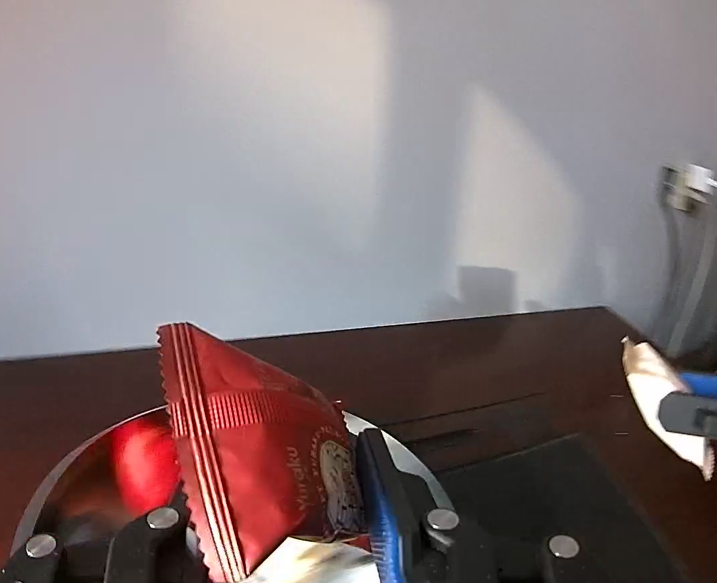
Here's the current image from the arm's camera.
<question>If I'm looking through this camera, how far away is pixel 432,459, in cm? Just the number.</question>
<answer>39.1</answer>
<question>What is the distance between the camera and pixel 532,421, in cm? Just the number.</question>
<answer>45.6</answer>
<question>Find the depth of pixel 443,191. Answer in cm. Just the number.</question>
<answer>54.7</answer>
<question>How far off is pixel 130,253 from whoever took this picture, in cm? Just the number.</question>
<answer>43.8</answer>
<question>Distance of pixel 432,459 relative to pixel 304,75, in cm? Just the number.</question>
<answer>43.7</answer>
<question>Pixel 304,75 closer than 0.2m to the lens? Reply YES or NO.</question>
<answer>NO</answer>
